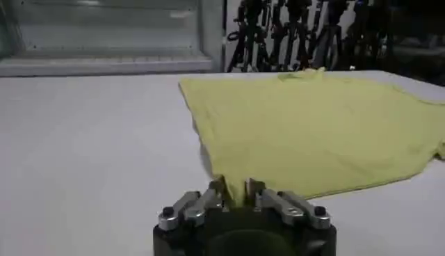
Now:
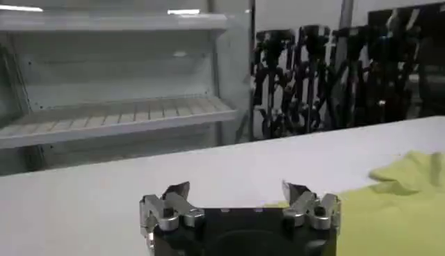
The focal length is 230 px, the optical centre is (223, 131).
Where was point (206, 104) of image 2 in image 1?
[188, 56]
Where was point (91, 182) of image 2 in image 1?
[72, 86]
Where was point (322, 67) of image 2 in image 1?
[302, 30]
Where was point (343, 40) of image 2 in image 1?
[326, 4]
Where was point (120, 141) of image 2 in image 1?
hidden
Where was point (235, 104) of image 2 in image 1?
[213, 56]
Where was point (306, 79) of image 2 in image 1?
[285, 40]
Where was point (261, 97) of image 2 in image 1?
[243, 54]
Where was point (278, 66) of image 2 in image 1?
[258, 24]
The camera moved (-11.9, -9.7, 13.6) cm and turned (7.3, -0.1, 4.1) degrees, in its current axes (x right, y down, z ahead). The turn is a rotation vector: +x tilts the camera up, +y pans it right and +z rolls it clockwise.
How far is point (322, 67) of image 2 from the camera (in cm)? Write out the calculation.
Match in image 1: (302, 30)
Lens distortion: small
Without the rotation = (302, 30) rotated by (-7.3, 0.1, -4.1) degrees = (293, 58)
Shift in x = 293 − 322 = -29 px
Pixels from centre = 293 − 223 = 70 px
Depth = (focal length × move right − pixels from centre × move ahead) ÷ shift = (230 × (-11.9) − 70 × 13.6) ÷ (-29) = (-2737 − 952) ÷ (-29) = -3689 ÷ (-29) = 127.2 cm
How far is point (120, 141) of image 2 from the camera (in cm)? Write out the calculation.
Match in image 1: hidden, so can't triangulate
Estimated depth ≈ 121.1 cm
